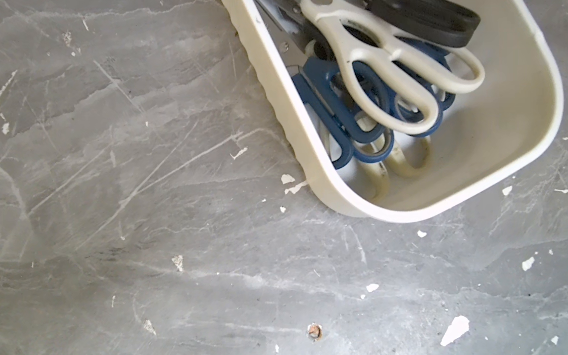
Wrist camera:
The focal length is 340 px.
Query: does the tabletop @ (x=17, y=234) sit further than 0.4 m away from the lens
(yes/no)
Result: No
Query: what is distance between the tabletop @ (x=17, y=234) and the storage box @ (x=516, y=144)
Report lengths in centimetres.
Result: Looks like 32.2 cm.
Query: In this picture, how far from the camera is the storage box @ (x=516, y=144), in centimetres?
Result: 23.3 cm from the camera.
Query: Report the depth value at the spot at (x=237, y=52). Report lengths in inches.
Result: About 10.4 in.
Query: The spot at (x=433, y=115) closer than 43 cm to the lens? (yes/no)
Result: Yes
